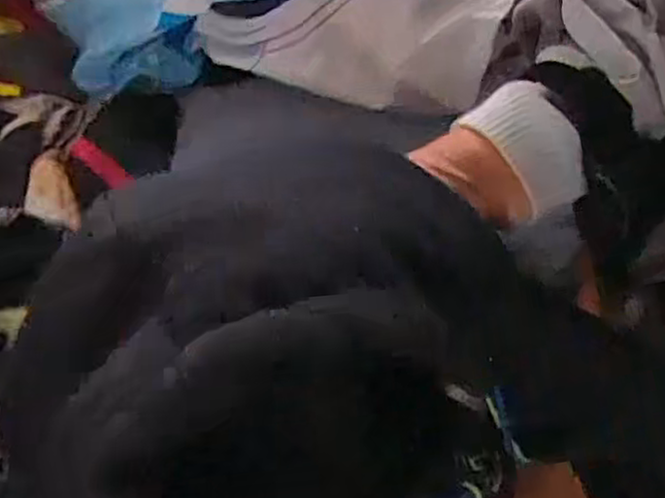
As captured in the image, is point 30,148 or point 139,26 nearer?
point 139,26

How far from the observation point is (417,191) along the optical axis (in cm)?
32.5

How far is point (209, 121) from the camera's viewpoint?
0.901 metres

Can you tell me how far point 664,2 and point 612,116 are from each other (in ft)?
0.214

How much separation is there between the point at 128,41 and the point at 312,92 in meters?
0.230

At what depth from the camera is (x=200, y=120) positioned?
3.043 ft

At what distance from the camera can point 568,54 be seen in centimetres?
37.8

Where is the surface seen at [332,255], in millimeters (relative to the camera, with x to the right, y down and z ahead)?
(1, 2, 280)

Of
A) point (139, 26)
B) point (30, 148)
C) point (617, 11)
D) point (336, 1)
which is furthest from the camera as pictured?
point (30, 148)

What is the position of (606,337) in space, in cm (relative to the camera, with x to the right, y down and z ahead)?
(17.1, 5.6, 44.4)

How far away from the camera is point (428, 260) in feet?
0.989

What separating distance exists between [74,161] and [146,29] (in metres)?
0.229

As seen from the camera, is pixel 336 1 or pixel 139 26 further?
pixel 139 26

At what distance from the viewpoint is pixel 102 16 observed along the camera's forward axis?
90.7cm

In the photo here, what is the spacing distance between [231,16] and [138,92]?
0.747 feet

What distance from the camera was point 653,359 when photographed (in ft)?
1.486

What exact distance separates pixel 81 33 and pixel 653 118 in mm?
810

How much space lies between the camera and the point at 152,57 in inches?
36.19

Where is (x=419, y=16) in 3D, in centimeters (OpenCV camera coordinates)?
(9.2, -24.9, 76.1)

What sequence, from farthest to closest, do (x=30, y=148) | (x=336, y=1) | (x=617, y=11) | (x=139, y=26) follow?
(x=30, y=148)
(x=139, y=26)
(x=336, y=1)
(x=617, y=11)

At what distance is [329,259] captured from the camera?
27.8cm

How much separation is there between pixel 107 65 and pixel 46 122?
0.224 m
